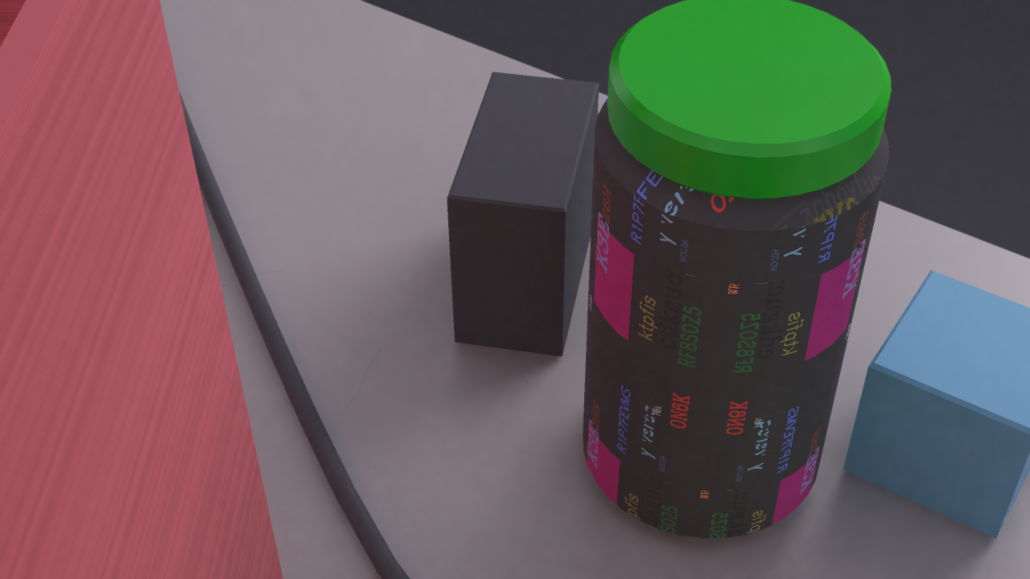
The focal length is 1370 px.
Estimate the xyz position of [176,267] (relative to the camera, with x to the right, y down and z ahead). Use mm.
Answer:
(-55, -4, 225)

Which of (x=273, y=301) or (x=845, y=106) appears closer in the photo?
(x=845, y=106)

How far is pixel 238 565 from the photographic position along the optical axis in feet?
0.896

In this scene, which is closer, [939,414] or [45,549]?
[45,549]

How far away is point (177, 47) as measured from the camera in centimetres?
56.0

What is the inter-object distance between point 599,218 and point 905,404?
10.5 cm

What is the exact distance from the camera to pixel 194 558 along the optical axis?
0.239m

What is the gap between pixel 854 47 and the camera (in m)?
0.312

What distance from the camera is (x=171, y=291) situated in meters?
0.222

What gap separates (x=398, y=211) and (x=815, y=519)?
0.184 metres

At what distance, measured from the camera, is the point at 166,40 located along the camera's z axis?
217 mm

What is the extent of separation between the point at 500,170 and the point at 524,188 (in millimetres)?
11

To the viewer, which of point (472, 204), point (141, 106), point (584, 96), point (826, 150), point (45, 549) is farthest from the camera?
point (584, 96)

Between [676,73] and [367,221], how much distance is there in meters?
0.196

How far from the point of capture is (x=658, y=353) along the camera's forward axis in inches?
13.03

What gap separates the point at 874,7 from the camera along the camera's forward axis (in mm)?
1712

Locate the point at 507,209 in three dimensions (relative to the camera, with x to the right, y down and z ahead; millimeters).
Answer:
(-2, -23, 393)
